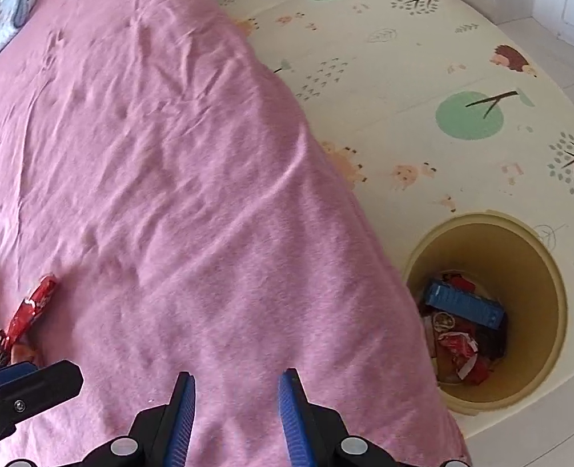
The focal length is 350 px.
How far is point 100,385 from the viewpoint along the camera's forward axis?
0.263 meters

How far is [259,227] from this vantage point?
27.8cm

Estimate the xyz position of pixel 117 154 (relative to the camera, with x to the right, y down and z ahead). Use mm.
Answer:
(-190, -98, 364)

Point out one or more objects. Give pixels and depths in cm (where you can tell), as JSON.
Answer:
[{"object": "play mat", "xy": [437, 80], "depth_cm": 88.1}, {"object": "yellow bin", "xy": [545, 320]}]

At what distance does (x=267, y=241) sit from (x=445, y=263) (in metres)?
0.503

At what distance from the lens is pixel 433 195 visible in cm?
77.9

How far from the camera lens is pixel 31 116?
49.2 cm

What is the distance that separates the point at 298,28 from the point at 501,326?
108.5 cm

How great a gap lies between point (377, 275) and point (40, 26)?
1.170 meters

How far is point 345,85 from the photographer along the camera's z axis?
949 mm

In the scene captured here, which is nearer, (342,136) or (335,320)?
(335,320)

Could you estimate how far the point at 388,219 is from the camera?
787 mm

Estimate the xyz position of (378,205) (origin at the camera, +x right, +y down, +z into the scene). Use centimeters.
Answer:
(21.4, -6.9, 80.5)

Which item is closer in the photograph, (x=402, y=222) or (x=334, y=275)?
(x=334, y=275)

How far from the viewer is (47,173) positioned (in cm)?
40.7

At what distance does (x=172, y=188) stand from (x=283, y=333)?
0.175 m

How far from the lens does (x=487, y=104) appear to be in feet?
2.680
